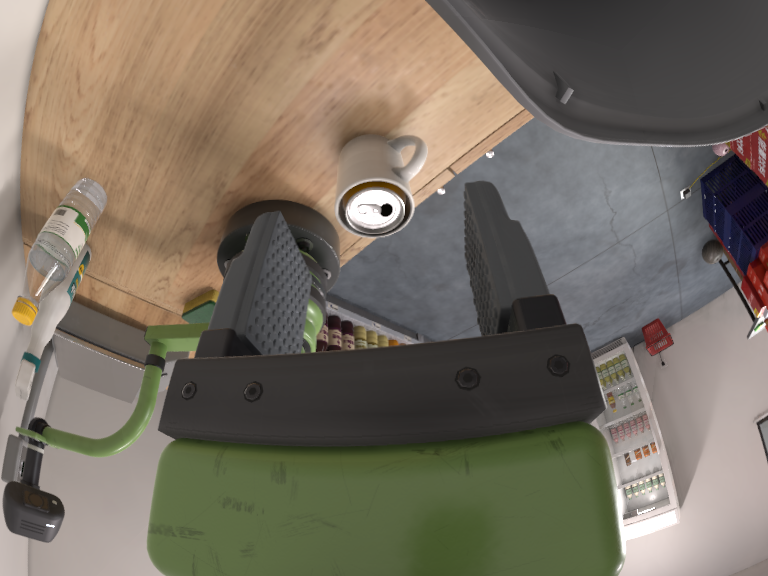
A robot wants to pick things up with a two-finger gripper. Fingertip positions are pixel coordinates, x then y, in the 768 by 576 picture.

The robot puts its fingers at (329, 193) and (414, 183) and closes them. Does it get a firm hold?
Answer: Yes

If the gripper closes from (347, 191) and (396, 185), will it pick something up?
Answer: No

